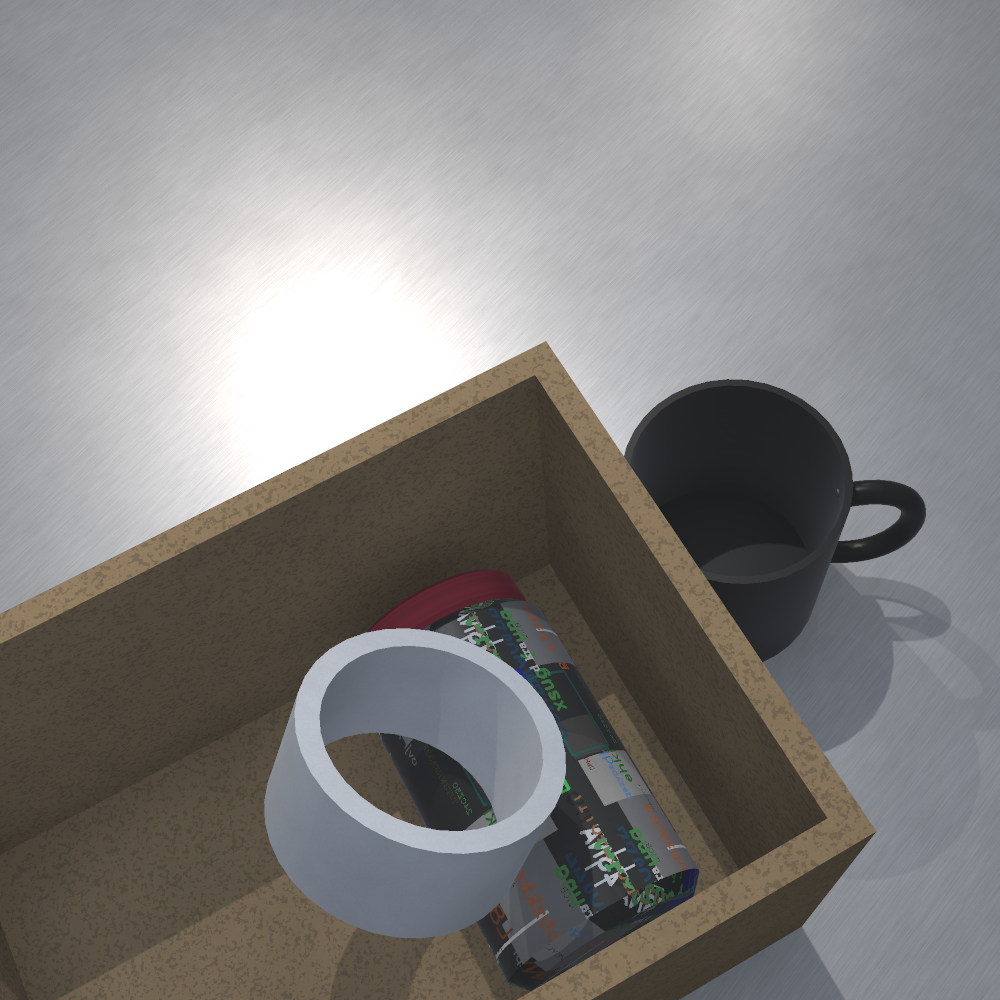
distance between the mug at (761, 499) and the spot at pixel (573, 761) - 0.185 m
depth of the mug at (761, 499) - 0.646 m
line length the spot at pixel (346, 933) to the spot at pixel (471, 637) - 0.140 m
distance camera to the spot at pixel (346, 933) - 0.574 m
